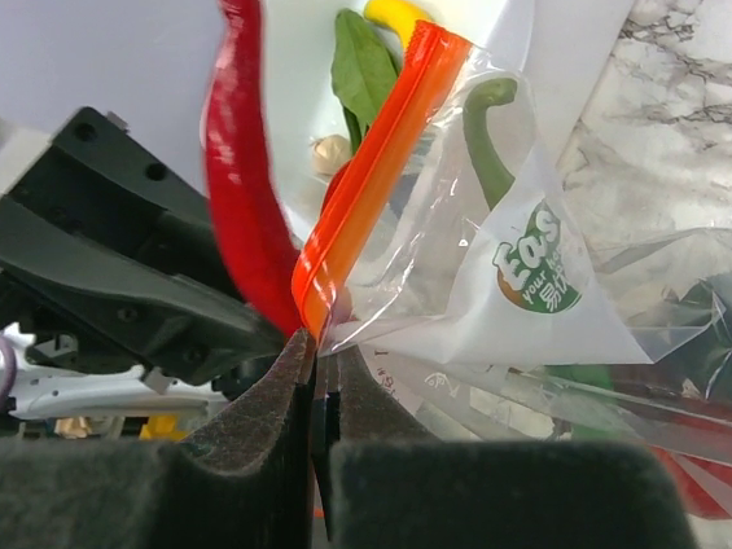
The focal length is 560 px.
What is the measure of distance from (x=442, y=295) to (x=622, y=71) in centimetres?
34.9

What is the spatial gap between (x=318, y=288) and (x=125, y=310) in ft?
0.342

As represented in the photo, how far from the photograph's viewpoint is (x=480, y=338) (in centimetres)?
15.6

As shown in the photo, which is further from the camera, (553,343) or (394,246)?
(553,343)

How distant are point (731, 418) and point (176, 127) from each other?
0.644 metres

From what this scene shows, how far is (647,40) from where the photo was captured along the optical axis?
404 millimetres

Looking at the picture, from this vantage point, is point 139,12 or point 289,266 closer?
point 289,266

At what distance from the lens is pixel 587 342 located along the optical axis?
174mm

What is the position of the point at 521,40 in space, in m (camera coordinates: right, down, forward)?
(0.093, -0.140, 0.336)

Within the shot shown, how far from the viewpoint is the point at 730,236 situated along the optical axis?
34.7 cm

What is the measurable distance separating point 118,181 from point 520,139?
0.145 m

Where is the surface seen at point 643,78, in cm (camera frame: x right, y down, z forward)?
(19.8, -14.1, 40.4)

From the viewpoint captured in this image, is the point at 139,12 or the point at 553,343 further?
the point at 139,12

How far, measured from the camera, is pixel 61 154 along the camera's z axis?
210mm

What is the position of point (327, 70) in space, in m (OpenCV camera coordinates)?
(-0.049, -0.257, 0.702)

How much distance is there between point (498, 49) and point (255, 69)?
0.235m

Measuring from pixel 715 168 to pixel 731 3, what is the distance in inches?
4.31

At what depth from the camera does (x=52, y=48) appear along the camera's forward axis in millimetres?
594

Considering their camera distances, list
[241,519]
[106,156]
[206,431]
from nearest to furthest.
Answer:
[241,519] < [206,431] < [106,156]

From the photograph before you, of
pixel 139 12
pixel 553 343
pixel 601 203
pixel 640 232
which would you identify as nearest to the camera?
pixel 553 343

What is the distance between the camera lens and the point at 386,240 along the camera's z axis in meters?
0.142

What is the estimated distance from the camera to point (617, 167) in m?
0.410

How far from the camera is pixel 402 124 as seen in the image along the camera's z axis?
142 millimetres
